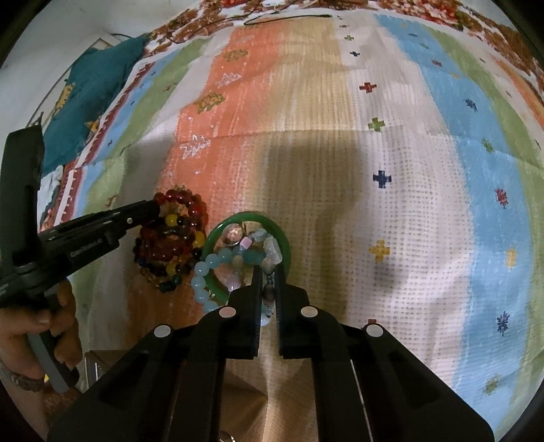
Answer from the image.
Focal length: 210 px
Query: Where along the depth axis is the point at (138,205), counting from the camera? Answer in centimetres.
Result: 15.7 centimetres, roughly.
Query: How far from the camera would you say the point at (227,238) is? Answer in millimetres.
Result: It's about 168 millimetres away.
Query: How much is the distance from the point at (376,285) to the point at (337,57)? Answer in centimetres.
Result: That's roughly 28.4 centimetres.
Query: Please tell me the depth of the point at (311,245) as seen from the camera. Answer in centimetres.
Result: Somewhere near 14.9 centimetres.
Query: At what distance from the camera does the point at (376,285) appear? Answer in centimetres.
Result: Around 12.6 centimetres.
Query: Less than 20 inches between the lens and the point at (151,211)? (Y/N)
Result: Y.
